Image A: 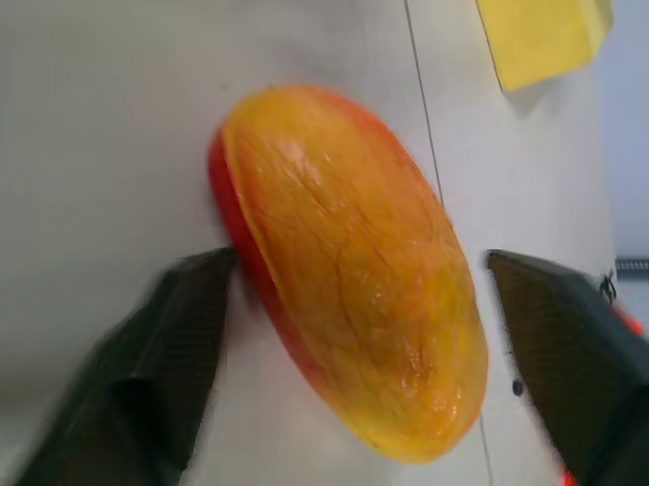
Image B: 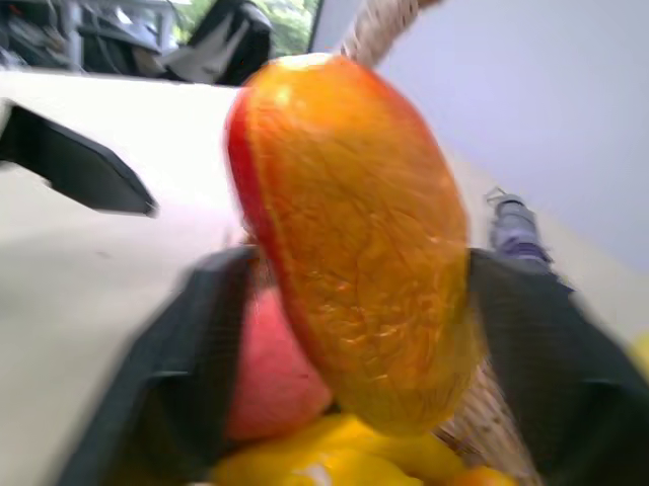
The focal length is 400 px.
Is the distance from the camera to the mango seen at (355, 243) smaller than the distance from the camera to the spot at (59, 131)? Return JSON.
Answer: {"result": true}
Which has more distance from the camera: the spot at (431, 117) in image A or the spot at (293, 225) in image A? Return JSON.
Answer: {"result": "spot at (431, 117) in image A"}
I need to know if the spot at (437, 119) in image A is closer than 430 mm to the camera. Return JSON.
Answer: {"result": true}
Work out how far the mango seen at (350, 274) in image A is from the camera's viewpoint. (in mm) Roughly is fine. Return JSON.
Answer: {"result_mm": 81}
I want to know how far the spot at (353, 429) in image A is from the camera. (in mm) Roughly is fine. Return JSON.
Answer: {"result_mm": 96}
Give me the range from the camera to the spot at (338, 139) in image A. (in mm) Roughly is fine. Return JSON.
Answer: {"result_mm": 85}
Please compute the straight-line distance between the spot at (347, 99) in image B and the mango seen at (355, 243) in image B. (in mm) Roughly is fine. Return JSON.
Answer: {"result_mm": 30}
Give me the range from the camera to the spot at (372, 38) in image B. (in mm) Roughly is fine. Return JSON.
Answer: {"result_mm": 123}
